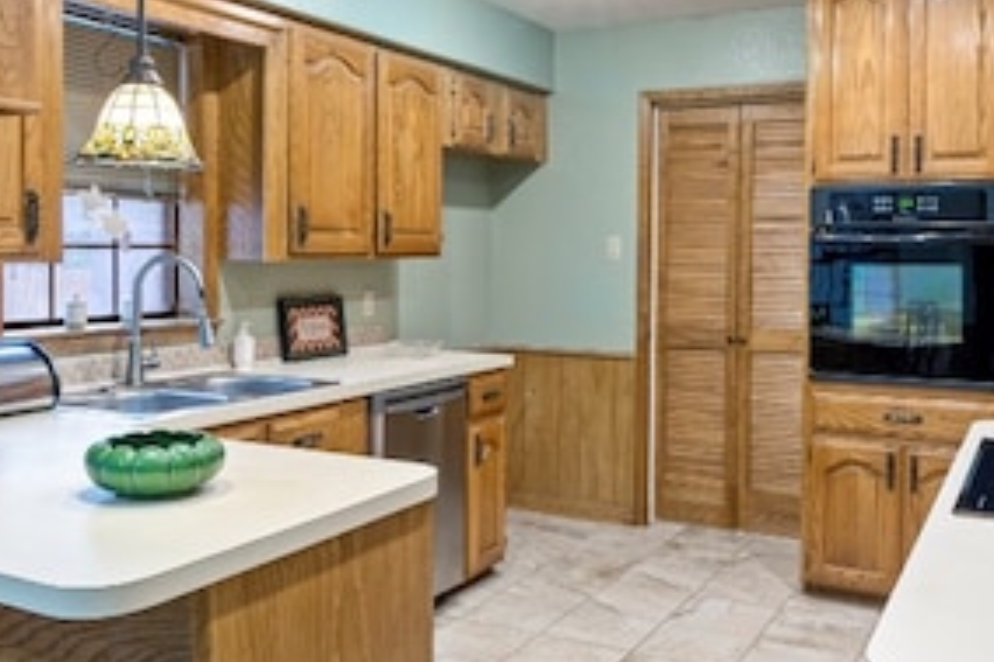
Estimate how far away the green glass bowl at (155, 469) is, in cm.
174.6
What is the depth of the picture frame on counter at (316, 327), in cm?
398.8
